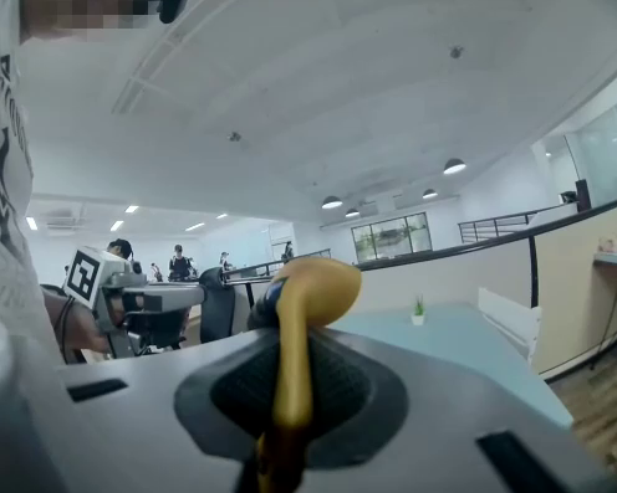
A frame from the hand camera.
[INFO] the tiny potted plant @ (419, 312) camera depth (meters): 0.74
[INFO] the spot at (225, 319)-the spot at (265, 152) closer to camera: spot at (225, 319)
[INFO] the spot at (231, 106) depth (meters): 2.38
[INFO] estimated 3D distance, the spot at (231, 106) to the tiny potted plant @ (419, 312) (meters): 3.48
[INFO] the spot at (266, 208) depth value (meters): 4.65
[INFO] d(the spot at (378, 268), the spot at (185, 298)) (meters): 0.98
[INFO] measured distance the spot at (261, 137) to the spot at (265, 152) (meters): 0.50
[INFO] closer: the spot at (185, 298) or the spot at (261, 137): spot at (185, 298)
